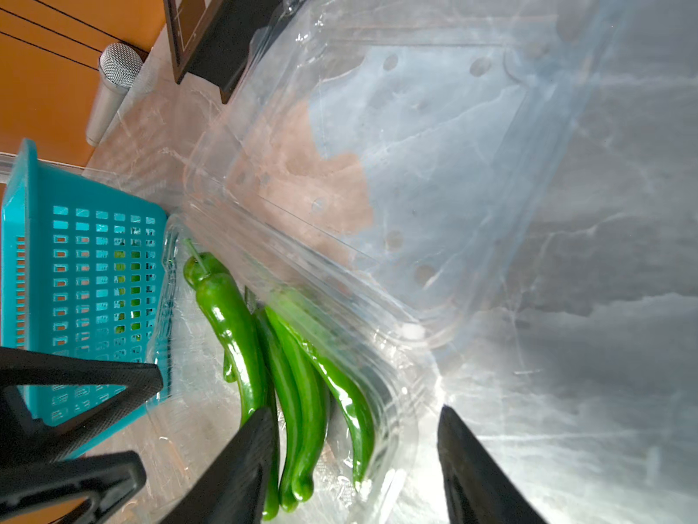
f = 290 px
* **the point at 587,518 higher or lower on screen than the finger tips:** lower
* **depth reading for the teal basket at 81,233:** 248 mm
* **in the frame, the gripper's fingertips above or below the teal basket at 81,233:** below
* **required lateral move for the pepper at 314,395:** left
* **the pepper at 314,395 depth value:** 151 mm
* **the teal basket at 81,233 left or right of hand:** left
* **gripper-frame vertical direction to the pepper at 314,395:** down
